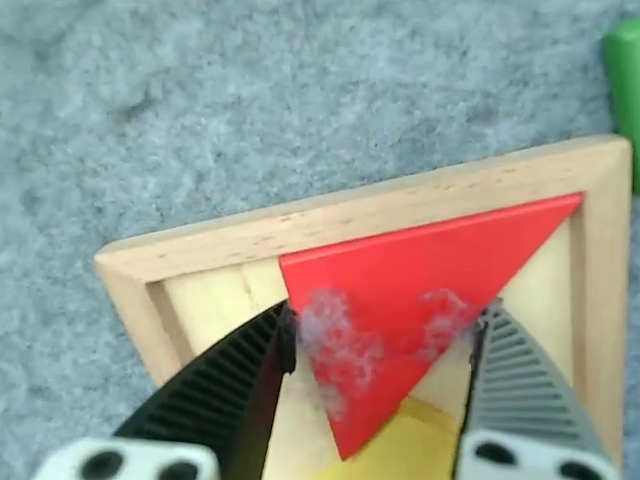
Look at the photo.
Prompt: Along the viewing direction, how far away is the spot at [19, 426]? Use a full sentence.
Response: The spot at [19, 426] appears at a camera distance of 14.7 centimeters.

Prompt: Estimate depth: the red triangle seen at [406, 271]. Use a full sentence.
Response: The red triangle seen at [406, 271] has a depth from the camera of 10.8 centimeters.

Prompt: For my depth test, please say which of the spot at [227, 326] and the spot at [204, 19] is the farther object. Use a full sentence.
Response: Comparing the spot at [227, 326] with the spot at [204, 19], the object at greater depth is the spot at [227, 326].

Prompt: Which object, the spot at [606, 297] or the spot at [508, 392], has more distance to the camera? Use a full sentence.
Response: Of the pair the spot at [606, 297] and the spot at [508, 392], the one farther out is the spot at [606, 297].

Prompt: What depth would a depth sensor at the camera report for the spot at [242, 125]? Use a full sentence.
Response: The distance from the camera to the spot at [242, 125] is 10.5 centimeters.

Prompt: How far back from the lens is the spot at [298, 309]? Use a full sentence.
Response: Seen from the camera, the spot at [298, 309] lies at a depth of 11.5 centimeters.

